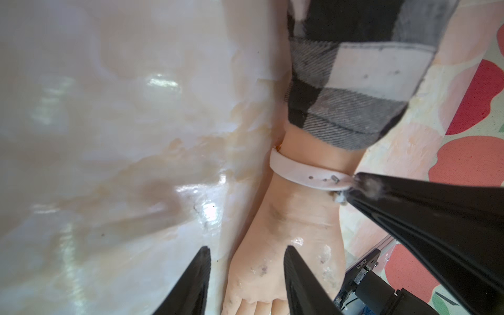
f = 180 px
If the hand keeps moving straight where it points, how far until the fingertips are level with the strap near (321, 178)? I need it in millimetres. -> 23 mm.
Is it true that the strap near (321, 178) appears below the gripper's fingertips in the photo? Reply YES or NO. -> NO.
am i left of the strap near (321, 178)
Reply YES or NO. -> YES.
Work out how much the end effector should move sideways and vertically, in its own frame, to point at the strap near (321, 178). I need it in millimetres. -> Right 41 mm; up 31 mm.
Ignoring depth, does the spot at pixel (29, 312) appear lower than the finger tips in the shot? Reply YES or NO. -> YES.
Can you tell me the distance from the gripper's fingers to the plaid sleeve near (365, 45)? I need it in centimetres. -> 10.2 cm.
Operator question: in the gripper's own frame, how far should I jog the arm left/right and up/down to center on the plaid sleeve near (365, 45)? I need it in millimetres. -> Right 42 mm; up 93 mm.
